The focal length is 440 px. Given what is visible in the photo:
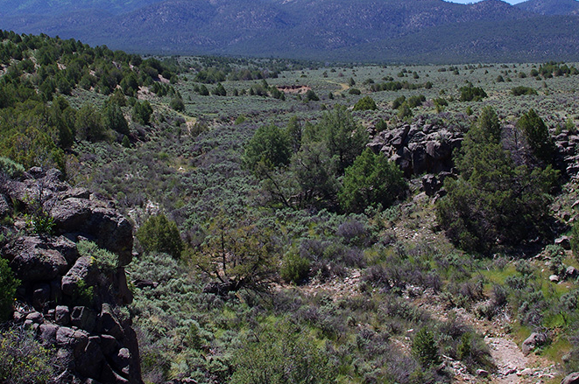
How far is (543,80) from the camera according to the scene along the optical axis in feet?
172

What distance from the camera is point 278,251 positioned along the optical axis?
19.7 m

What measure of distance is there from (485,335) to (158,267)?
10.7 m

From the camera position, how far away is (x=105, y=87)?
5194 cm

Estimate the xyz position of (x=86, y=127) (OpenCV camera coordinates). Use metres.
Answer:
(-16.66, -5.31, 35.37)

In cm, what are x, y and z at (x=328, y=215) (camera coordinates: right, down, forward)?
(207, 127, 2400)

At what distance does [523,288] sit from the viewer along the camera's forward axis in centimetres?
1518

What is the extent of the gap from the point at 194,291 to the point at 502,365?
928cm

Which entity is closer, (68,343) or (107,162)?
(68,343)

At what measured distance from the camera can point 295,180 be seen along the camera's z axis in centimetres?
2638

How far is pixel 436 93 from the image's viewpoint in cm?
4918

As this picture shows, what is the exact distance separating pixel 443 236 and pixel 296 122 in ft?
56.7

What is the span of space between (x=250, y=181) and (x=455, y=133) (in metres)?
12.9

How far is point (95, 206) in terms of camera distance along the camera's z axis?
27.6 ft

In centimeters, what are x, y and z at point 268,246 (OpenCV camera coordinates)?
(-84, 211, 1720)

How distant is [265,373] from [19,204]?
549 centimetres

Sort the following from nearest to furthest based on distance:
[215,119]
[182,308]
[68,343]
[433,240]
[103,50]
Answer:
[68,343] → [182,308] → [433,240] → [215,119] → [103,50]

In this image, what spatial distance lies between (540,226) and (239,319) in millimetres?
12867

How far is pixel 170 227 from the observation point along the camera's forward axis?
1824 centimetres

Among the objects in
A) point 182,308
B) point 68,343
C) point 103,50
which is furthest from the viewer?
point 103,50

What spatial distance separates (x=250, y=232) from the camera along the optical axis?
17.5 m

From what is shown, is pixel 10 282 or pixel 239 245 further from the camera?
pixel 239 245

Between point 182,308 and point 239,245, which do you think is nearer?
point 182,308
